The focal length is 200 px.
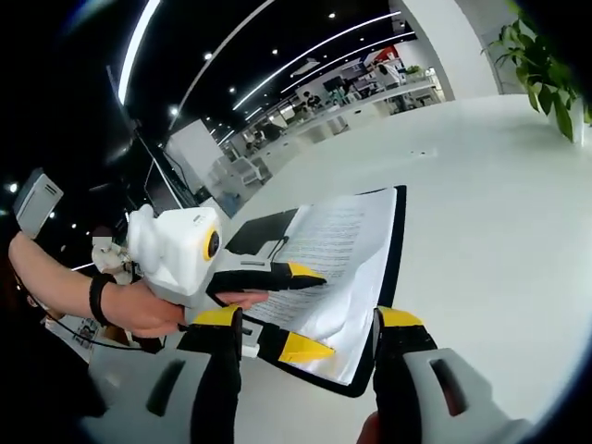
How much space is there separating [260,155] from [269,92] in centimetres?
287.3

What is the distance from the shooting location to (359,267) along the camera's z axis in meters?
0.220

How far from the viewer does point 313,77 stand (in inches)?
168.01

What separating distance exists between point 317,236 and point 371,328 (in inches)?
7.20

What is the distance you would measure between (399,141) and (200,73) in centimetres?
360.3

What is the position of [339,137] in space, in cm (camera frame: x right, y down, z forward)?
(18.6, -45.2, 90.9)

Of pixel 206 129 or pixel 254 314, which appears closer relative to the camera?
pixel 254 314

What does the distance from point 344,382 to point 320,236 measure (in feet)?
0.731

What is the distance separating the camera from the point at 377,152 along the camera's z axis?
49.9 centimetres

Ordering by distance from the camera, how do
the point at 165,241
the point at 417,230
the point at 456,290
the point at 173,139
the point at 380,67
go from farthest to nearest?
the point at 173,139 > the point at 380,67 > the point at 417,230 > the point at 456,290 > the point at 165,241

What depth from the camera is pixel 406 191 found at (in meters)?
0.294

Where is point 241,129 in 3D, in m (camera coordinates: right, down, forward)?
(-1.662, -2.608, 4.652)

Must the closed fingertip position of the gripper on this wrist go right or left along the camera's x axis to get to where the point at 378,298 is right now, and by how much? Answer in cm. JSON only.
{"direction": "right", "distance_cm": 7.3}

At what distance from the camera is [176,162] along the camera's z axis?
3808 millimetres

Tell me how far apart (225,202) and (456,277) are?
426.4cm

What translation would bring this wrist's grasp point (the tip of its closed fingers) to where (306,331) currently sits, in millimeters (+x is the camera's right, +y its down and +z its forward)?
(-1, 41, 46)

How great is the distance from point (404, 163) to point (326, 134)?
123.52 inches

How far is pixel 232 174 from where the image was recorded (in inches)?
138.40

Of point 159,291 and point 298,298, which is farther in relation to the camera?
point 298,298

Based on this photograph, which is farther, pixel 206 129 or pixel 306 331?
pixel 206 129

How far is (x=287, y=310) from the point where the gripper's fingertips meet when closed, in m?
0.110

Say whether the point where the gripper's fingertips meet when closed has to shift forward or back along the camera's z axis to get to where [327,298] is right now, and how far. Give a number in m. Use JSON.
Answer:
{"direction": "forward", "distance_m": 0.076}

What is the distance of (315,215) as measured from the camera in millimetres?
374

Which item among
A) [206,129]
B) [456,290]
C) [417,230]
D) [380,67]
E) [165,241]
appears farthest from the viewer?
[206,129]

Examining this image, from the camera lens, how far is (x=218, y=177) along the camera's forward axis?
3.825m

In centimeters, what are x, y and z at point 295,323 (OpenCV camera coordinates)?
(-0.8, 10.6, 19.5)

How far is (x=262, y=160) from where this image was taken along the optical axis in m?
3.114
